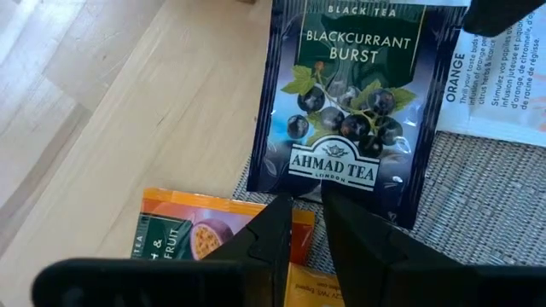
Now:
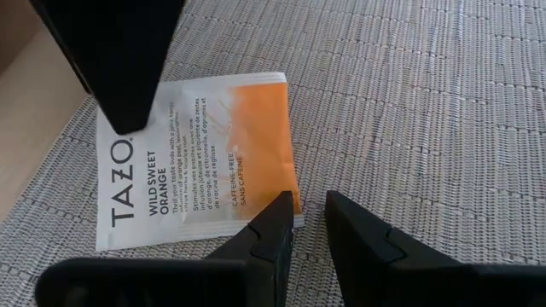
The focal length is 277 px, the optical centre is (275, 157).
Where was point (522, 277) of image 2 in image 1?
on the gripper
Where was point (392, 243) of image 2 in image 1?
on the gripper
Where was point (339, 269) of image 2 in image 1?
on the gripper
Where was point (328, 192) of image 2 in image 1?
moved
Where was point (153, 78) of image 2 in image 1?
moved
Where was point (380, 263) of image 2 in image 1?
on the gripper
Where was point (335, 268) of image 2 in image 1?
on the gripper
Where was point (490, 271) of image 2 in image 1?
on the gripper
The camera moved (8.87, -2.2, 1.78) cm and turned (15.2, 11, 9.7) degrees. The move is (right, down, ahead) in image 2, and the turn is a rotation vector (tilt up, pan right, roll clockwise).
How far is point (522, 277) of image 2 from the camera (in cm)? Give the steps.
In image 1: it moves with the camera, so can't triangulate
Depth ≈ 3.5 cm
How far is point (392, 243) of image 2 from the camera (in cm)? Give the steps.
In image 1: it moves with the camera, so can't triangulate
Depth ≈ 6.5 cm
